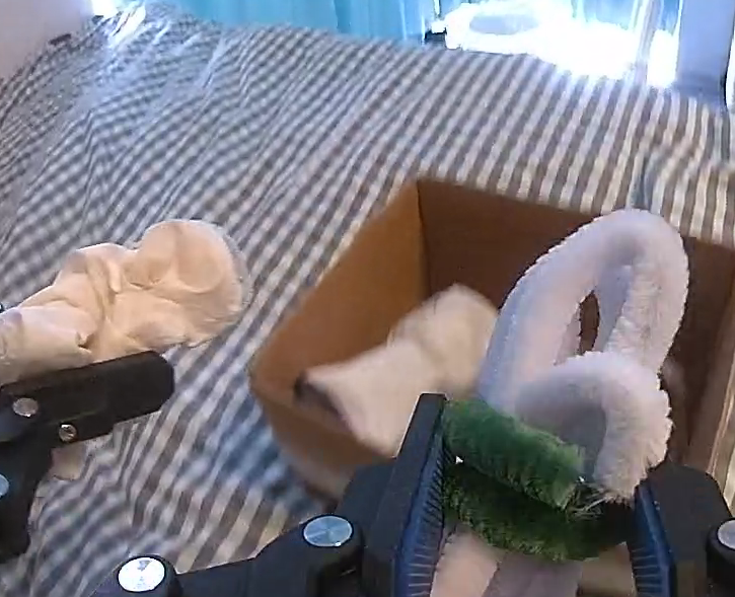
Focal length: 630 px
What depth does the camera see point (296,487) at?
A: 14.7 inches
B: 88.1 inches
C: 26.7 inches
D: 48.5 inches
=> A
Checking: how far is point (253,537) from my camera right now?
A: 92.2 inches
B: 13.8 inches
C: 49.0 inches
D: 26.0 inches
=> B
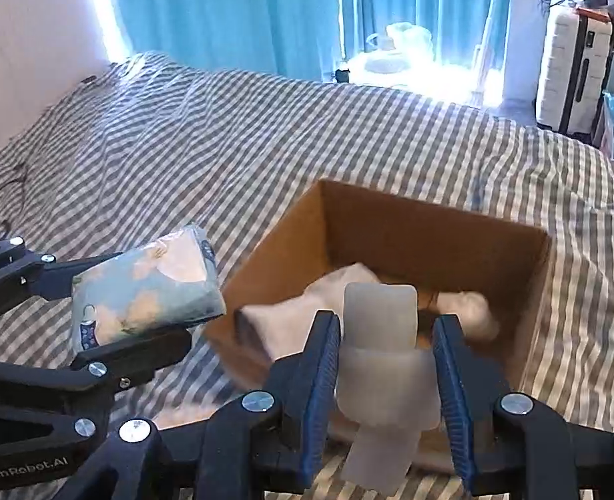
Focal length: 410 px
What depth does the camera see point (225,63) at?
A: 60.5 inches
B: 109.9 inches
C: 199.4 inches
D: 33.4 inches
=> A
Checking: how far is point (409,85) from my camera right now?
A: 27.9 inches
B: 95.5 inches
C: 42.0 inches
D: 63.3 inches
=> D
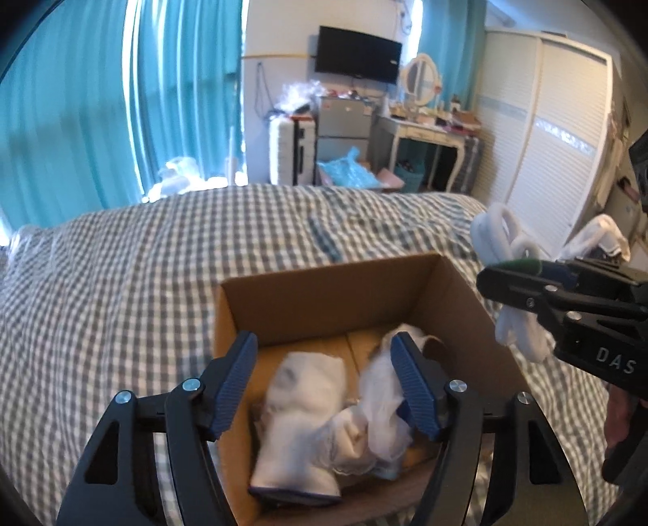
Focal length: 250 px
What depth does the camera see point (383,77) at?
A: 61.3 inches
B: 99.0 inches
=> A
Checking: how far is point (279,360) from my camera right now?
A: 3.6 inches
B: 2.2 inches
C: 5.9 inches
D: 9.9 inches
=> D
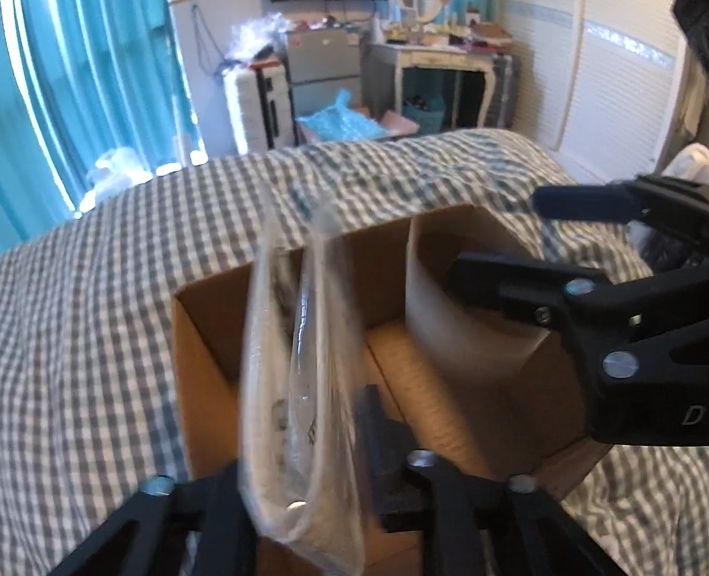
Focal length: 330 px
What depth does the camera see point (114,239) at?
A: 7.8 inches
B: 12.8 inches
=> B
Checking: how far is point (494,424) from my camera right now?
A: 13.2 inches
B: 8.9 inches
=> B
